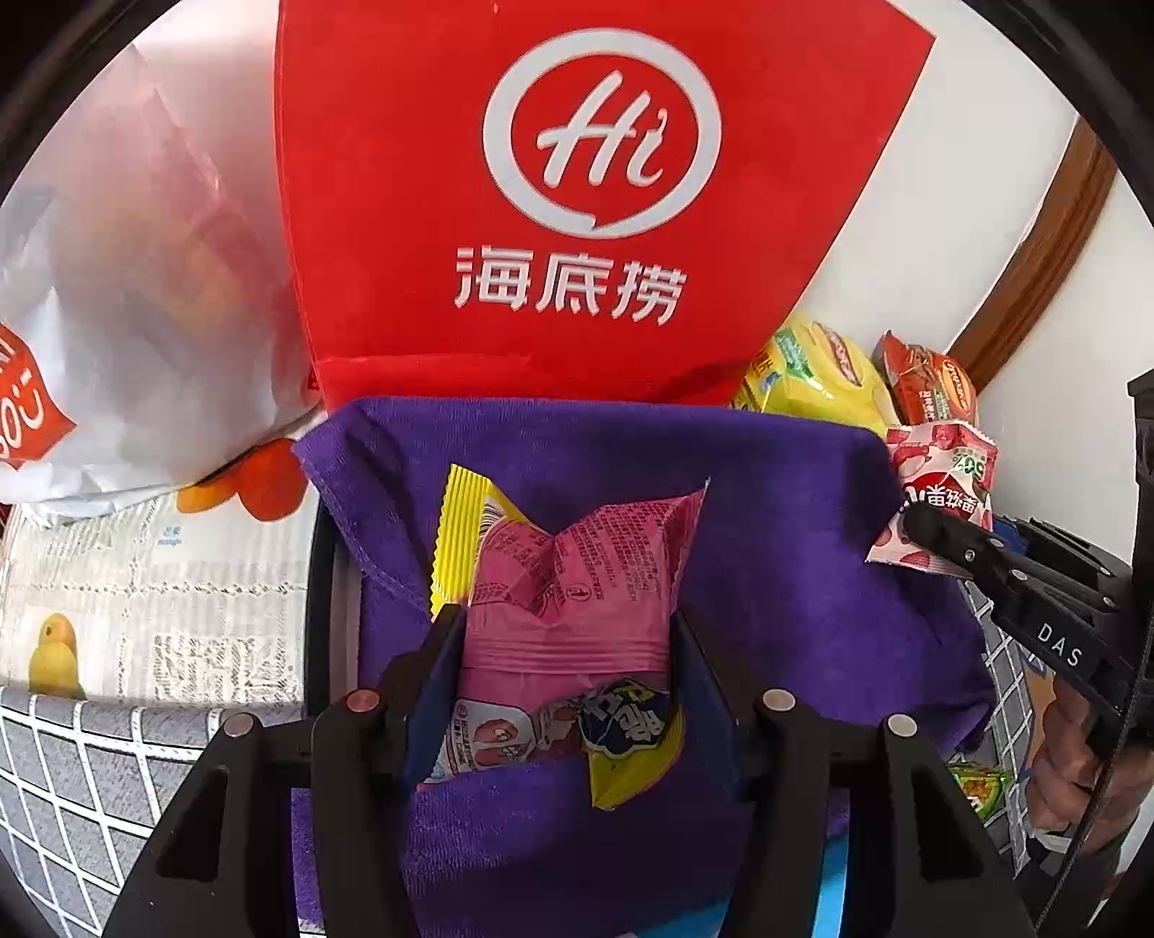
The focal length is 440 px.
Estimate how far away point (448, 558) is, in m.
0.120
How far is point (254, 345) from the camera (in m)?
0.157
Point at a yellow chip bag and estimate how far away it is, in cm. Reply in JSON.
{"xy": [811, 372], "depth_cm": 25.7}
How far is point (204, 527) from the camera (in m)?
0.160
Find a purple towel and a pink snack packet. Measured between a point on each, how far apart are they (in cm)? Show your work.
Purple towel: pixel (506, 851), depth ≈ 11.7 cm
Pink snack packet: pixel (570, 613), depth ≈ 9.4 cm
Gap in the image plane ≈ 9.9 cm
Depth gap = 11.7 - 9.4 = 2.3 cm
Distance = sqrt(gap in the image plane^2 + depth gap^2) = sqrt(9.9^2 + 2.3^2) = 10.2 cm
